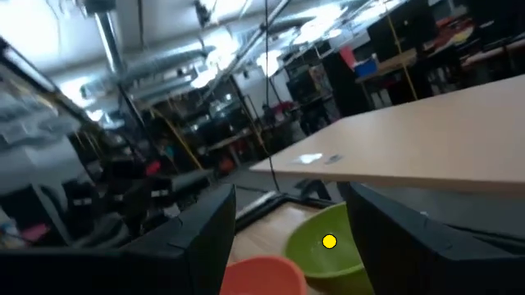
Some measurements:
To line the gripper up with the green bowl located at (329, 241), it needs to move four inches right.
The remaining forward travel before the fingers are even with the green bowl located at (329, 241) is eleven inches.
